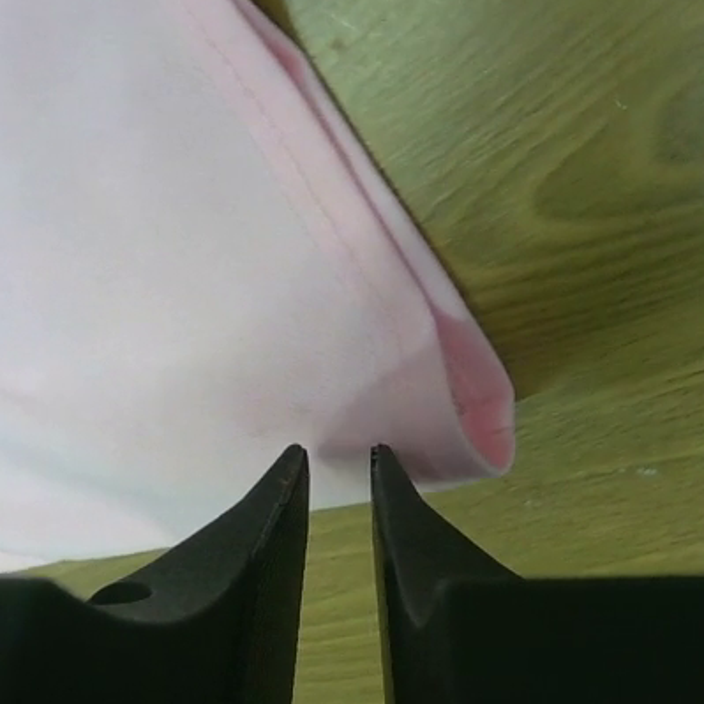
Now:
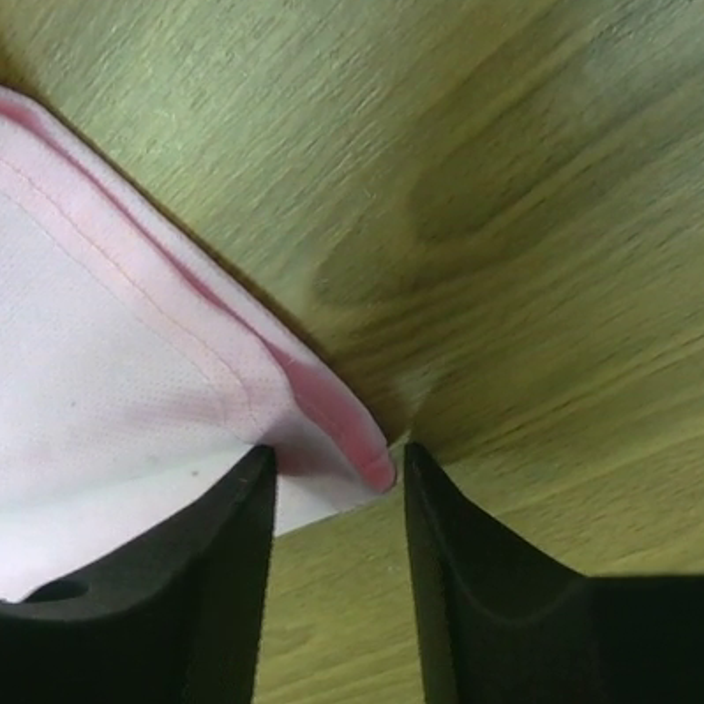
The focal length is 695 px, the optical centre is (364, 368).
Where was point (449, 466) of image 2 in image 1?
[621, 402]
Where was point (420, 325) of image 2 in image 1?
[634, 248]
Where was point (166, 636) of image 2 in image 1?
on the gripper
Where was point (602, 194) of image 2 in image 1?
out of view
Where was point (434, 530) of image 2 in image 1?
on the gripper
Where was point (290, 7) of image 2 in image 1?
out of view
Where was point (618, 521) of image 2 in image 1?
out of view
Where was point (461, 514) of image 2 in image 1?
on the gripper
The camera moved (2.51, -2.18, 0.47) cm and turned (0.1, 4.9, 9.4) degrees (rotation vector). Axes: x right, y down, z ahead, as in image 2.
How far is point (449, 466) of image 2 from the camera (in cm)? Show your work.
In image 1: (621, 402)
Lens distortion: small
Without the rotation = (621, 402) rotated by (-0.1, -4.9, -9.4) degrees = (558, 366)
Shift in x = 558 - 449 = 109 px
Pixels from centre = 558 - 364 = 194 px
Depth = (focal length · move right - pixels from centre · move ahead) / shift = (695 · 2.51 - 194 · 0.47) / 109 = (1744.45 - 91.18) / 109 = 1653.27 / 109 = 15.2 cm
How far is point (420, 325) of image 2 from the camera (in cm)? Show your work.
In image 1: (634, 248)
Lens distortion: small
Without the rotation = (634, 248) rotated by (-0.1, -4.9, -9.4) degrees = (546, 216)
Shift in x = 546 - 420 = 126 px
Pixels from centre = 546 - 364 = 182 px
Depth = (focal length · move right - pixels from centre · move ahead) / shift = (695 · 2.51 - 182 · 0.47) / 126 = (1744.45 - 85.54) / 126 = 1658.91 / 126 = 13.2 cm
